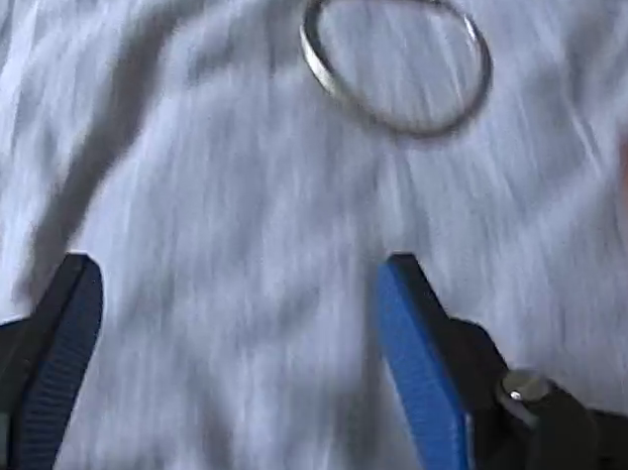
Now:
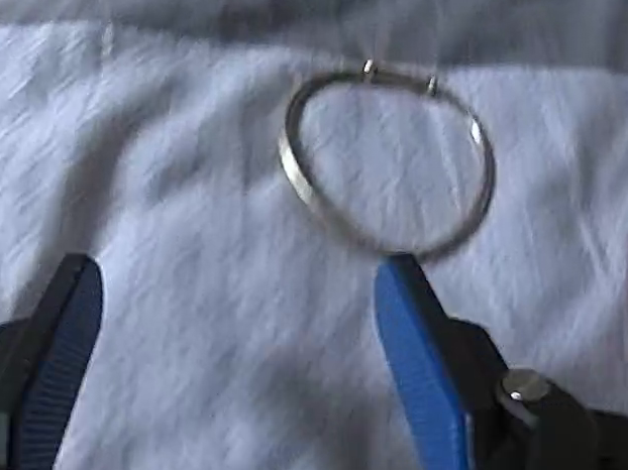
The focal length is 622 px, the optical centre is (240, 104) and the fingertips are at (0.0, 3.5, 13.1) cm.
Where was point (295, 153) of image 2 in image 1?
[313, 46]
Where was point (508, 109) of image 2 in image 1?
[502, 19]
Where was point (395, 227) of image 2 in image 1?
[403, 107]
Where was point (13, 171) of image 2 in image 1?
[68, 60]
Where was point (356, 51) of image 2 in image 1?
out of view
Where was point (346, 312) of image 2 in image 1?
[362, 176]
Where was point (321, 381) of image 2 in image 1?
[343, 234]
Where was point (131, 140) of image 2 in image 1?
[171, 35]
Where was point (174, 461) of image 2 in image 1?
[212, 300]
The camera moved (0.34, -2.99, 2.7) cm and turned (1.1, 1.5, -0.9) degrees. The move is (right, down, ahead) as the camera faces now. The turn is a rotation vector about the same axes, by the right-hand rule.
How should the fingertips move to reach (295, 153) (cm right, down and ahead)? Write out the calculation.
Match in image 1: (313, 46)
Lens distortion: small
Without the rotation = (313, 46) rotated by (-1.1, -1.5, 0.9) degrees = (297, 59)
Parallax in y = 59 − 153 = -94 px
Pixels from centre = 59 − 104 = -45 px
Depth = (focal length × move down − pixels from centre × move ahead) ÷ parallax = (622 × (-2.99) − (-45) × 2.7) ÷ (-94) = (-1859.78 − (-121.5)) ÷ (-94) = -1738.28 ÷ (-94) = 18.5 cm
Right of the camera = (x − centre x) × depth ÷ focal length = (295 − 240) × 18.5 ÷ 622 = 1.6 cm
Down from the camera = (y − centre y) × depth ÷ focal length = (153 − 104) × 18.5 ÷ 622 = 1.5 cm
Offset = (right, down, depth) − fingertips = (1.6, 1.5, 18.5) − (0.0, 3.5, 13.1) = (1.6, -2.0, 5.4) cm
Is that point where the fingertips would close? no
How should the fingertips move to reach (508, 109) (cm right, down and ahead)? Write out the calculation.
Match in image 1: (502, 19)
Lens distortion: too large to triangulate
Estimated depth ≈ 20.3 cm
Right of the camera ≈ 9.4 cm
Down from the camera ≈ 0.2 cm
Offset = (right, down, depth) − fingertips = (9.4, 0.2, 20.3) − (0.0, 3.5, 13.1) = (9.4, -3.3, 7.2) cm
Is that point where the fingertips would close? no
